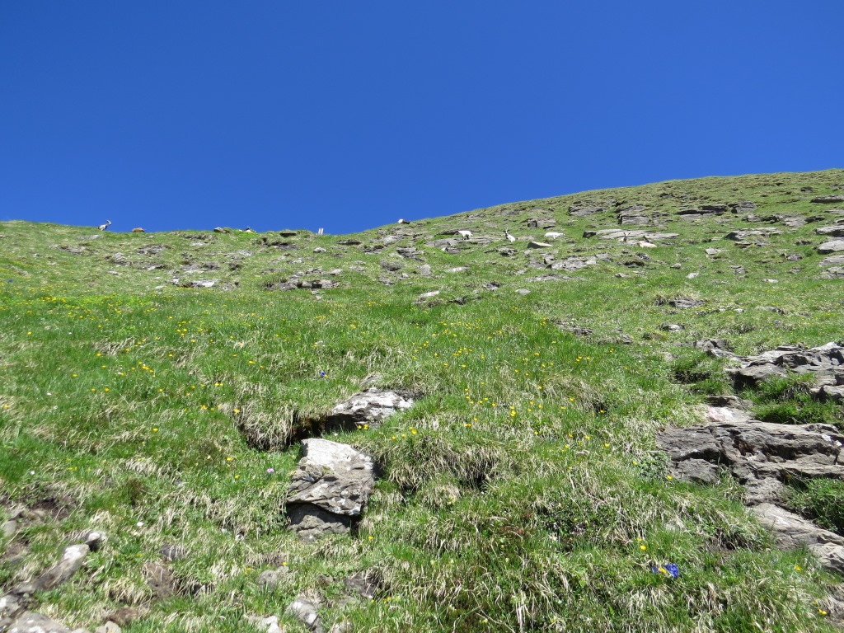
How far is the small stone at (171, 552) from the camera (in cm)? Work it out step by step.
Edges: (159, 551), (187, 554)
Physical size ≈ 36.5 cm
Apparent size = √((187 - 159)² + (554 - 551)²) = 28 px
Focal length ≈ 410 px
Depth = focal length · physical size / apparent size = 410 · 36.5 / 28 = 534.5 cm
